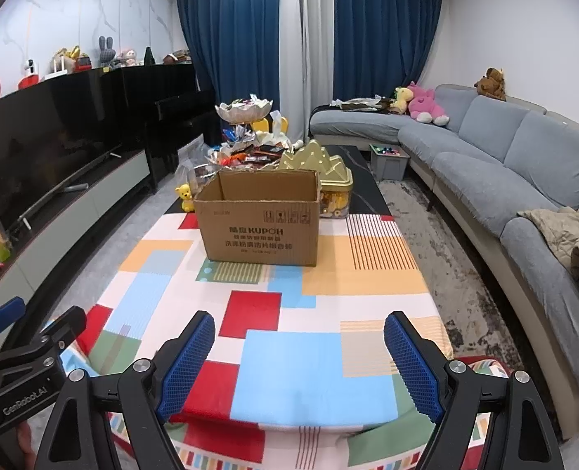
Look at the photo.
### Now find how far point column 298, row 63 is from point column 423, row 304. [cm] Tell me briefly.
Approximately 267 cm.

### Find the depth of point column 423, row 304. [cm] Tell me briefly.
Roughly 41 cm.

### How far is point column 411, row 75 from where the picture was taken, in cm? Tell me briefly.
Depth: 221 cm.

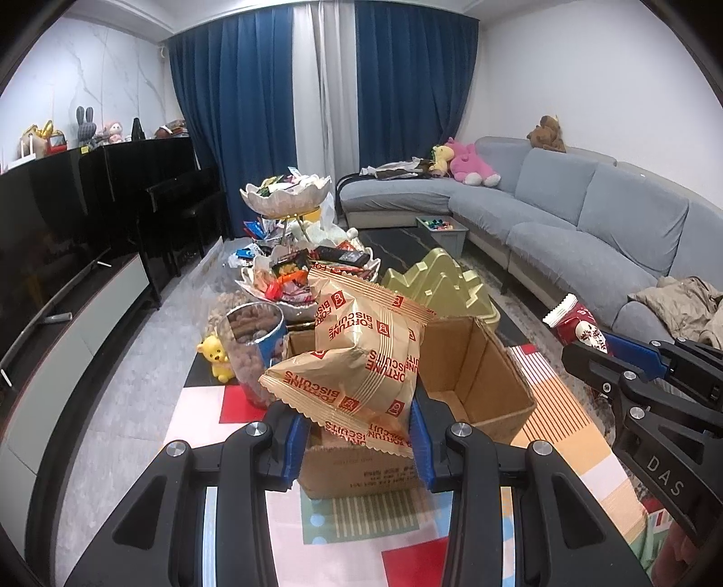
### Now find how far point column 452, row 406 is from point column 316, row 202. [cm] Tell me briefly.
Approximately 45 cm.

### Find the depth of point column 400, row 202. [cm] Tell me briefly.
Roughly 178 cm.

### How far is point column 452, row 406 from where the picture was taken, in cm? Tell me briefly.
Depth: 38 cm.

